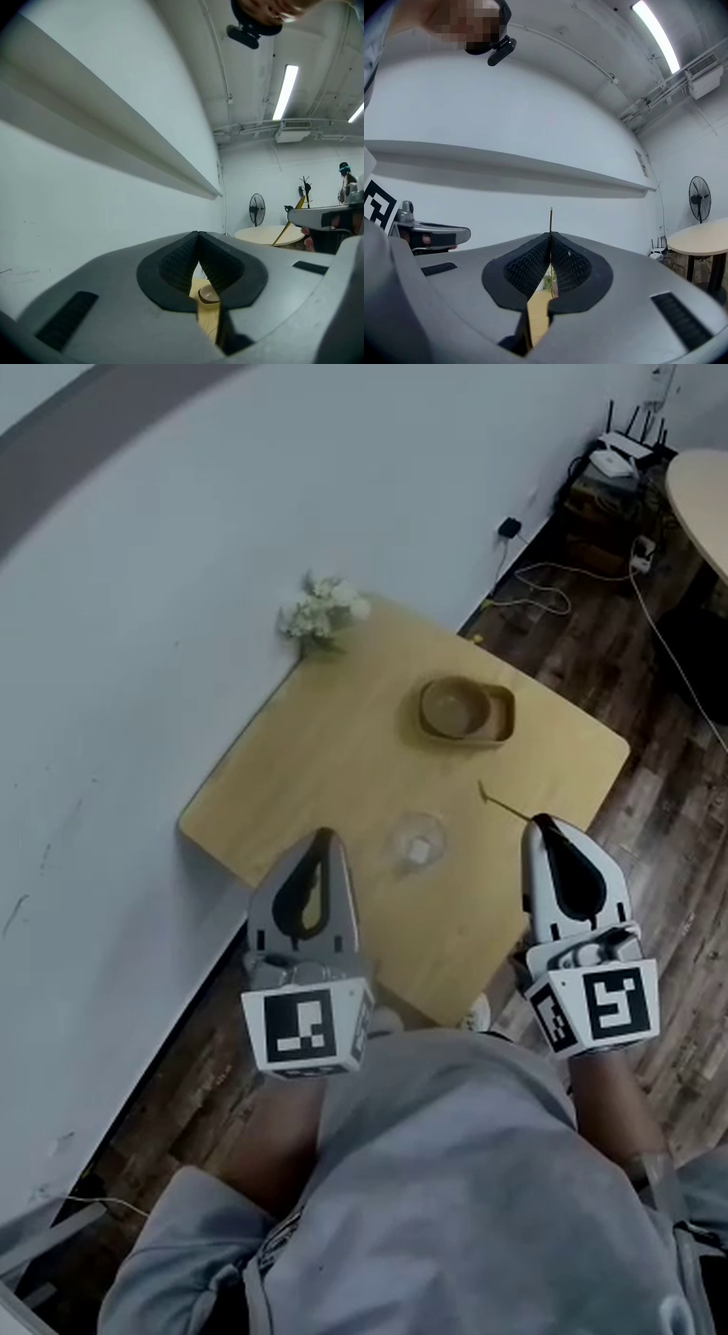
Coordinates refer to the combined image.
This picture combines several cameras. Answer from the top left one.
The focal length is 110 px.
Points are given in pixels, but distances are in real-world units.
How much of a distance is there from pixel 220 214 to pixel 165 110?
2.865 m

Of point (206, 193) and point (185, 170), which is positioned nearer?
point (185, 170)

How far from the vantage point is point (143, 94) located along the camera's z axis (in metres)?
0.334

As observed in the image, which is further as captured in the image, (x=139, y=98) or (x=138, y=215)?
(x=138, y=215)

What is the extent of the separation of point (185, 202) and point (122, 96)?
2.809ft

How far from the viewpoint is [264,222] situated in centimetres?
232.1

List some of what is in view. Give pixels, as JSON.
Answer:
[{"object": "spoon", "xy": [287, 225]}]

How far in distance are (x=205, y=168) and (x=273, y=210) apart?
2689 mm

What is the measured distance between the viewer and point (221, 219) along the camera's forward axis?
9.033 feet

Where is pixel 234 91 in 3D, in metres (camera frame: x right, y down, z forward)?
(0.932, -1.721, 1.496)

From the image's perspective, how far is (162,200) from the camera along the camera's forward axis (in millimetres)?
660

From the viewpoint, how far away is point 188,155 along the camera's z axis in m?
0.714

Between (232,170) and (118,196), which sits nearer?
(118,196)

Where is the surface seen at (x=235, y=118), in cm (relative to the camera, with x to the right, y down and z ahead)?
(126.2, -155.4, 215.5)

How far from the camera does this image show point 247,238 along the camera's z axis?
1.108 m

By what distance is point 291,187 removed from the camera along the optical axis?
7.081ft

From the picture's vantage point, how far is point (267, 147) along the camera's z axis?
2689mm

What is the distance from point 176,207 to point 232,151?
3.107 metres
